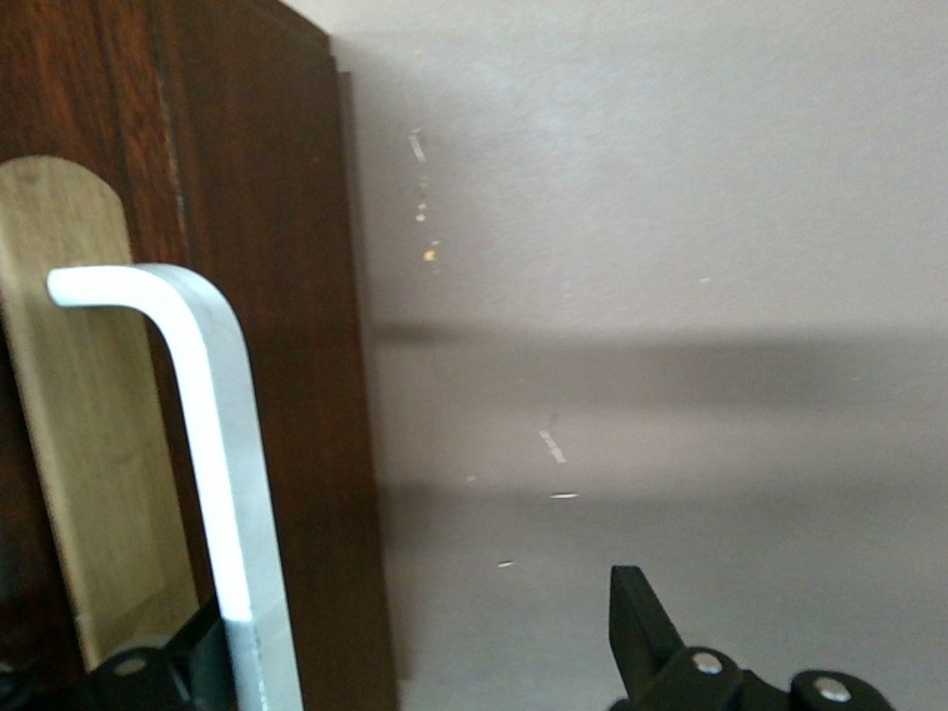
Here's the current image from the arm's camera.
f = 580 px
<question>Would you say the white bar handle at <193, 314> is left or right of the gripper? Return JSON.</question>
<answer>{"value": "left"}</answer>
